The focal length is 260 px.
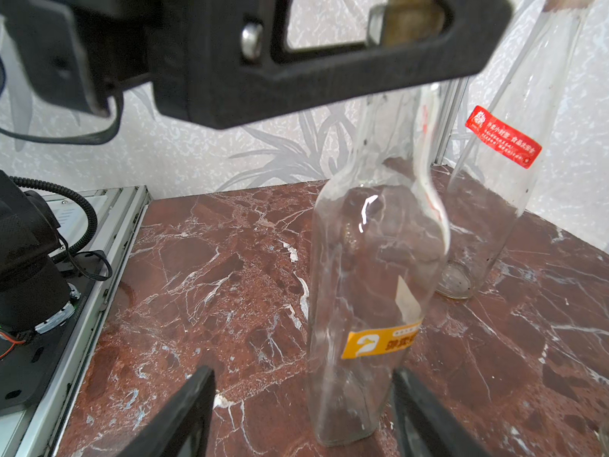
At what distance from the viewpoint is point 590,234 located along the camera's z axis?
0.43 m

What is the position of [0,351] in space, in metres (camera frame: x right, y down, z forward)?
(-0.297, 0.112, 0.246)

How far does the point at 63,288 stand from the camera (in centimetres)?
28.3

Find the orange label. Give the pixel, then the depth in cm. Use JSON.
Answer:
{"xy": [380, 342], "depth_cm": 13.1}

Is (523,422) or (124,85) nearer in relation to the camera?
(124,85)

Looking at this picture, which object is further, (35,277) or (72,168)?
(72,168)

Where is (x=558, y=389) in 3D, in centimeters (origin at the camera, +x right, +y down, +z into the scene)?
(23.9, 14.1, 24.3)

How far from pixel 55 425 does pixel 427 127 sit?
34.6 cm

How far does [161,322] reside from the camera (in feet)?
0.95

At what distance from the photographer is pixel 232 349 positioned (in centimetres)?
26.7

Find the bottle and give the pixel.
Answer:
[372, 253]

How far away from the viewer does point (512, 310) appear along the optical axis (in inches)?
12.32

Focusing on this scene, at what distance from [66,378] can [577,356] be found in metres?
0.51

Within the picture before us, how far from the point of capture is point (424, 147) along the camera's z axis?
0.314 ft

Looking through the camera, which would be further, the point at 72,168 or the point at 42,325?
the point at 72,168

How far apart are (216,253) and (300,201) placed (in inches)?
7.68

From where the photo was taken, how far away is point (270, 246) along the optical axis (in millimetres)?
400

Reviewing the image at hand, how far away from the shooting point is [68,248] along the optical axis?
0.33m

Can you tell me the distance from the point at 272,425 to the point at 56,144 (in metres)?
0.59
